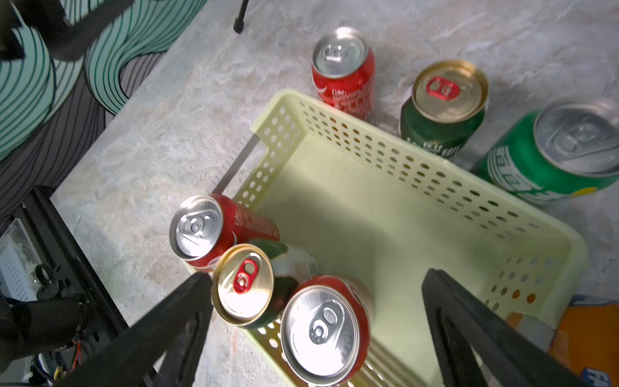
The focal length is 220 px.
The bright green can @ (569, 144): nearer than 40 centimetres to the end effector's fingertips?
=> yes
